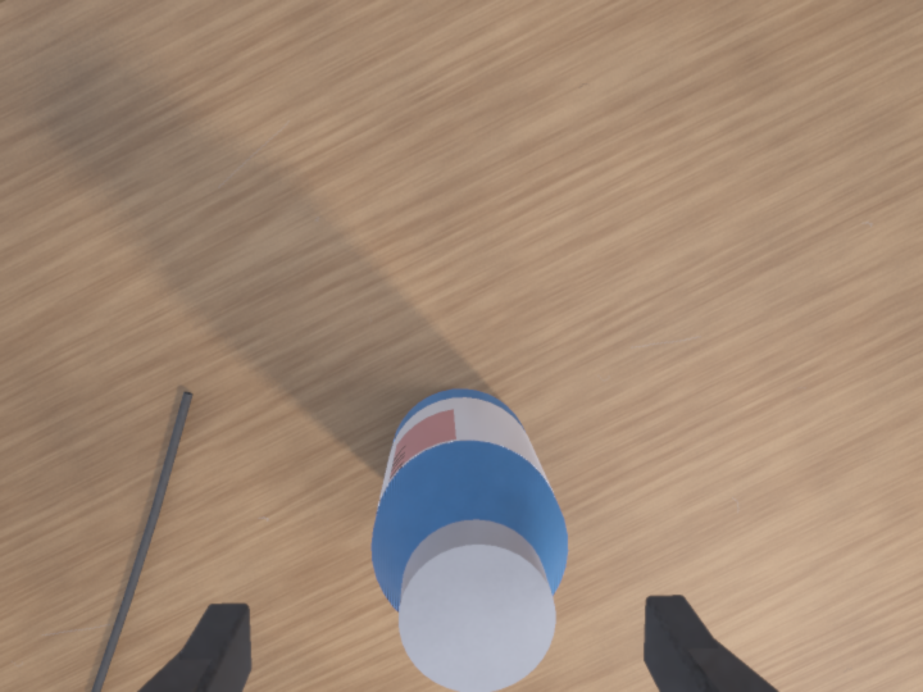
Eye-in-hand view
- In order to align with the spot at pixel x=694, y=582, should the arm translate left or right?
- right
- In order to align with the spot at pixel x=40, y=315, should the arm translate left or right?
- left
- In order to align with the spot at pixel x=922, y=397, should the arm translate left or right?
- right
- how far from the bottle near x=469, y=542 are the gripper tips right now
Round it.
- 3 centimeters
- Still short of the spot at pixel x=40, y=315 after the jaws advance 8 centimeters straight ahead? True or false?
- true
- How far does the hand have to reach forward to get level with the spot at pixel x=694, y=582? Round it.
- 14 centimeters
